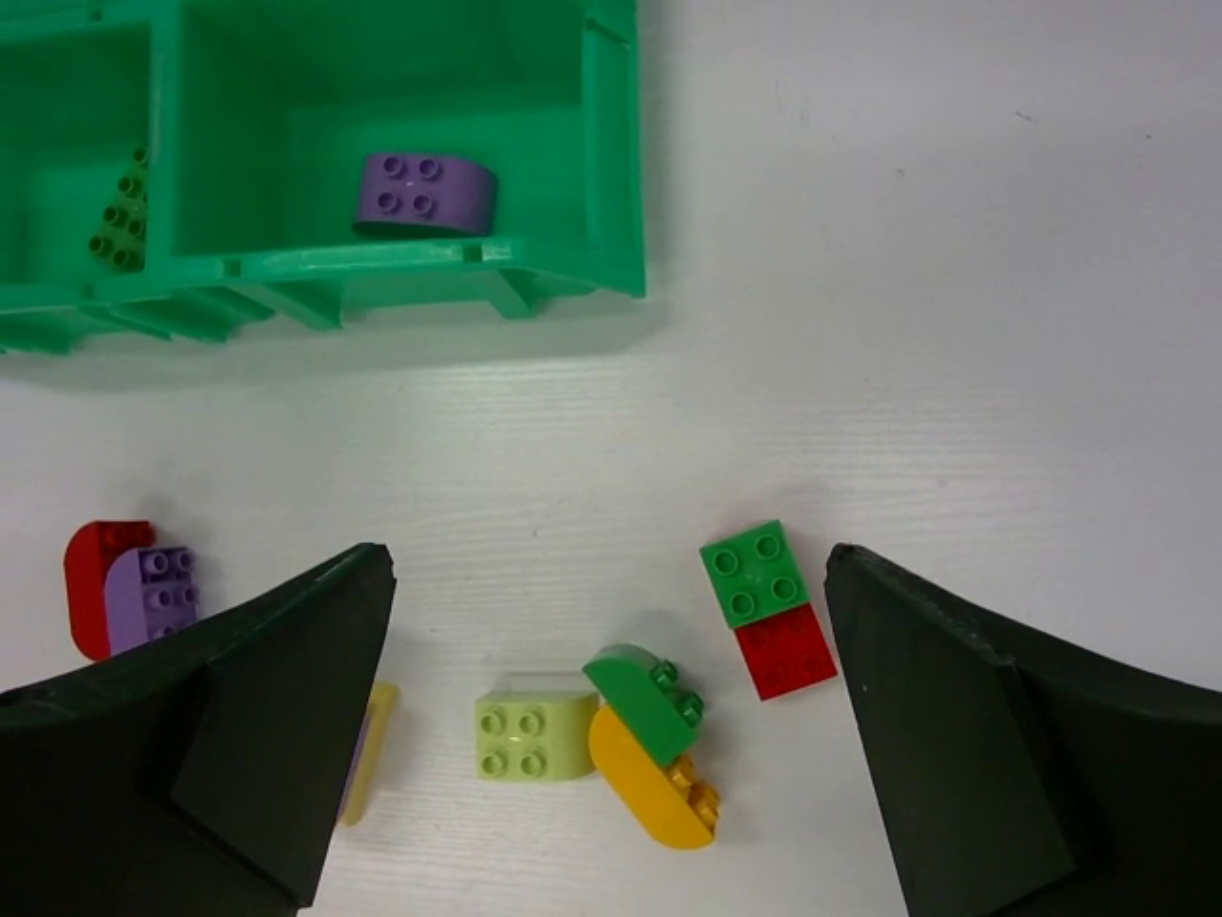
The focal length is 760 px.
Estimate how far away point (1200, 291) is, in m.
0.287
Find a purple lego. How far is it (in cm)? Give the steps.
Pixel: (417, 195)
Endpoints: (362, 192), (495, 202)
Size in pixels = sqrt((495 - 362)**2 + (202 - 192)**2) = 133 px
Real size ~ 5.7 cm
Depth = focal length * real size / size in pixels = 760 * 5.7 / 133 = 32.6 cm
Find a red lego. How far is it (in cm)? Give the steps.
Pixel: (100, 543)
Endpoints: (74, 638), (119, 522)
Size in pixels = sqrt((119 - 74)**2 + (638 - 522)**2) = 124 px
Real size ~ 5.3 cm
Depth = focal length * real size / size in pixels = 760 * 5.3 / 124 = 32.5 cm
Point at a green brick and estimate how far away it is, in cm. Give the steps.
Pixel: (757, 581)
Endpoints: (739, 533), (770, 615)
Size in pixels = sqrt((770 - 739)**2 + (615 - 533)**2) = 88 px
Real size ~ 3.1 cm
Depth = focal length * real size / size in pixels = 760 * 3.1 / 88 = 26.8 cm
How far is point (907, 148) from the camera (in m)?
0.310
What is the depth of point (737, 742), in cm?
30.4
